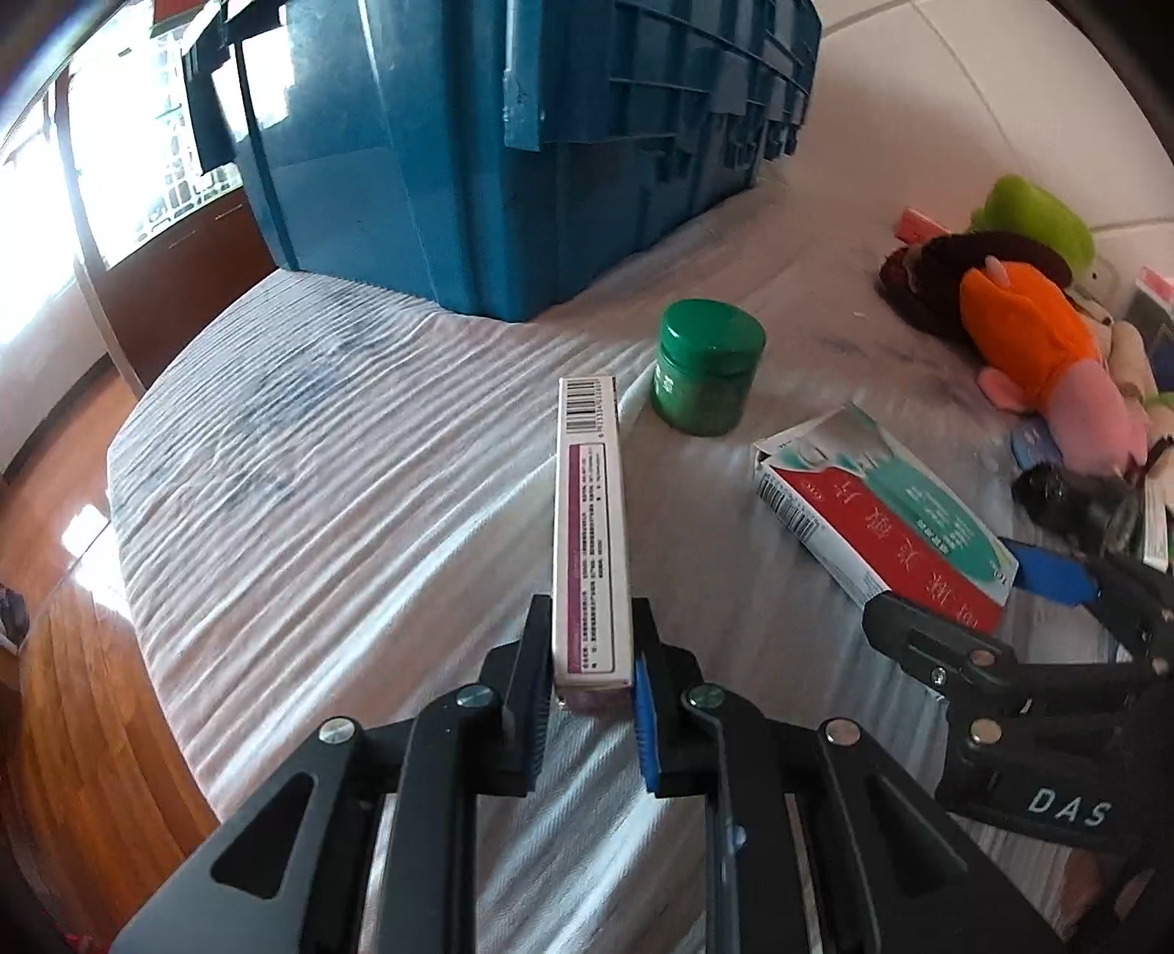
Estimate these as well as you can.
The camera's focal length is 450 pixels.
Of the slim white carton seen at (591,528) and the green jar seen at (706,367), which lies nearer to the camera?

slim white carton

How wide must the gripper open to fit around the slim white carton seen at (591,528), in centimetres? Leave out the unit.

1.7

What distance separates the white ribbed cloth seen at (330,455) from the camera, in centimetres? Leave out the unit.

16.0

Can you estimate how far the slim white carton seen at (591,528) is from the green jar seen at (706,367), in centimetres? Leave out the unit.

7.7

